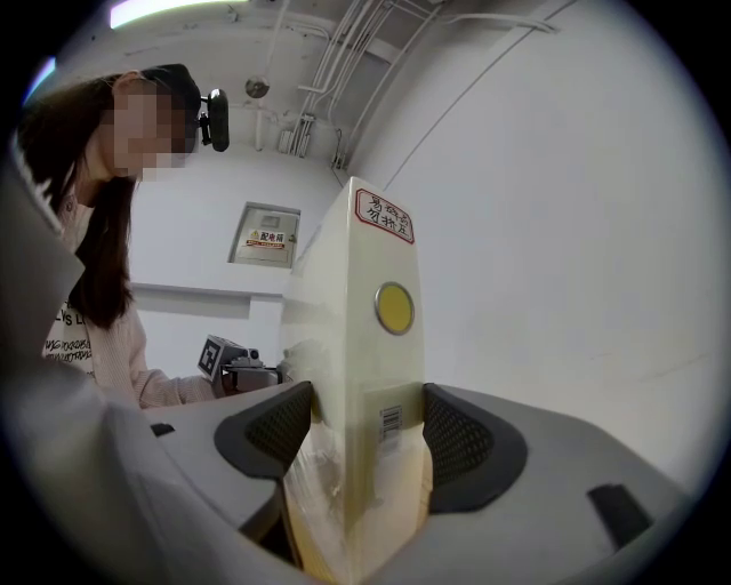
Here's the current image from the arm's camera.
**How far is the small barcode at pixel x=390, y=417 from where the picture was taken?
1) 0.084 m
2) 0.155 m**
1)

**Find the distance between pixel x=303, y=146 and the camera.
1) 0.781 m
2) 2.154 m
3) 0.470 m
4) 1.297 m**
4)

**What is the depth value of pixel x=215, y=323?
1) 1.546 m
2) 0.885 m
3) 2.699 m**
2)

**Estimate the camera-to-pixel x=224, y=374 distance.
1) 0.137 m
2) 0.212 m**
2)

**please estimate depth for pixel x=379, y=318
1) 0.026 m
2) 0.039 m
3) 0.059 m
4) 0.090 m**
4)

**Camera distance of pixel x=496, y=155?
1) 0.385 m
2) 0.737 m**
1)

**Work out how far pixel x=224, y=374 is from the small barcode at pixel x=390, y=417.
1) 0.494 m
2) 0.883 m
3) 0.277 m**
3)

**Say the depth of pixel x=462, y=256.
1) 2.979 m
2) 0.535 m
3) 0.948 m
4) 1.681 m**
2)

